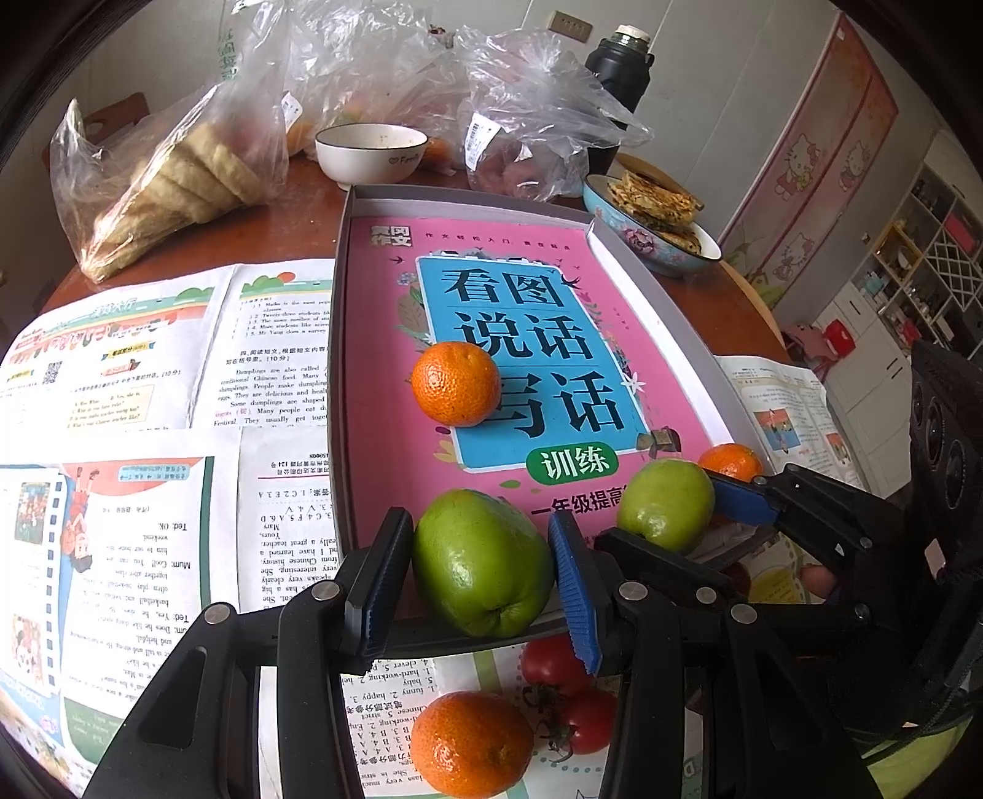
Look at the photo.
In this image, the depth of the large fruit @ column 455, row 381 is roughly 6 inches.
Between the bowl @ column 360, row 151 and the large fruit @ column 455, row 381, the distance is 10 inches.
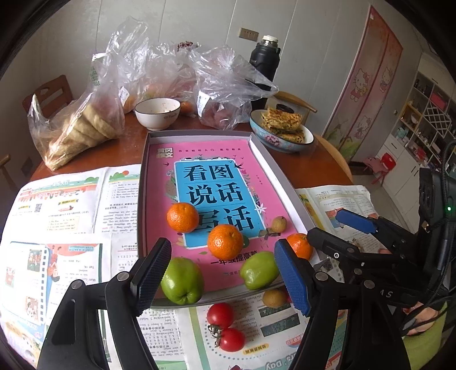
In this image, the depth of the tray is roughly 12 inches.
Between the tomato @ column 231, row 338 and the tray @ column 193, row 166, the distance is 11 inches.
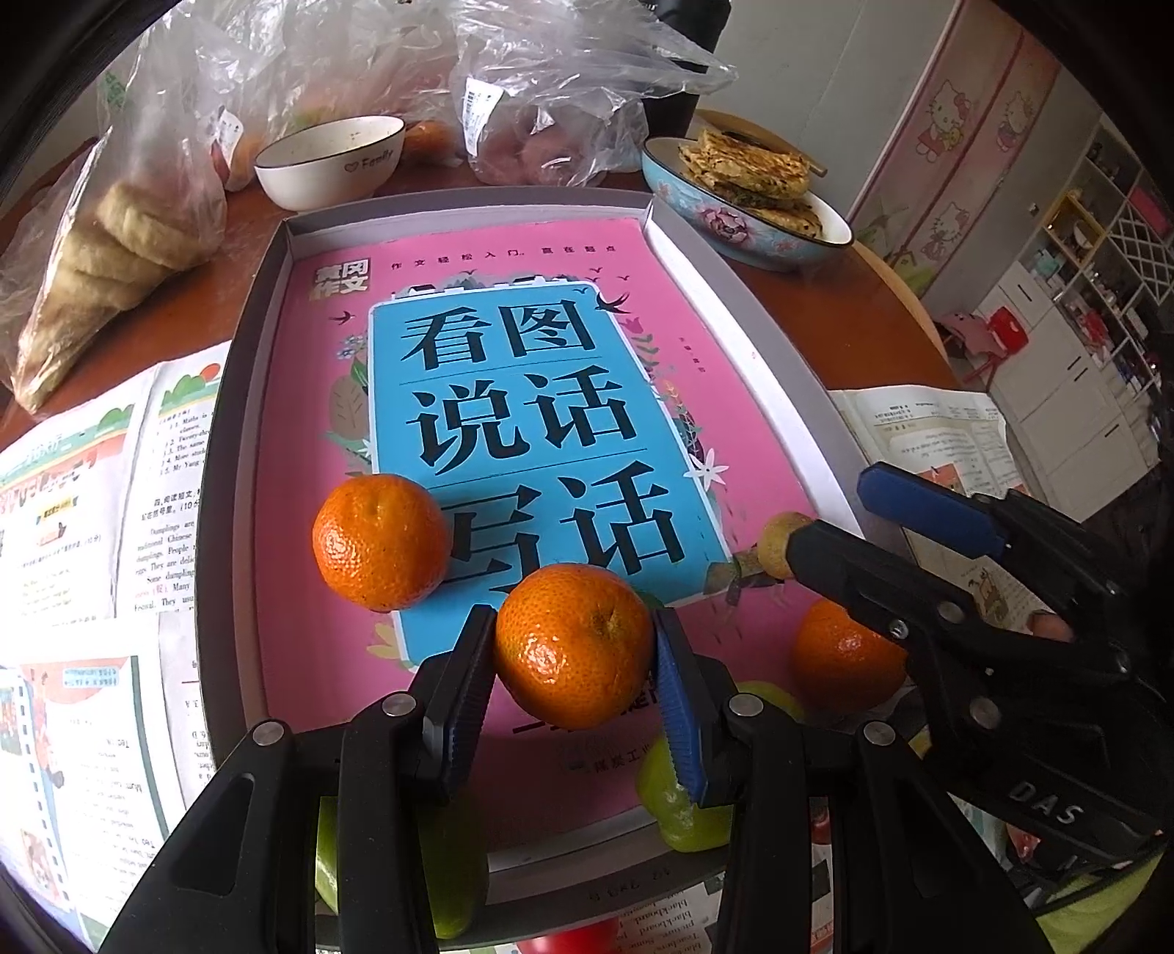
In this image, the depth of the tray is roughly 4 inches.
Between the orange @ column 572, row 627 and the tray @ column 287, row 650, the distance is 4 inches.
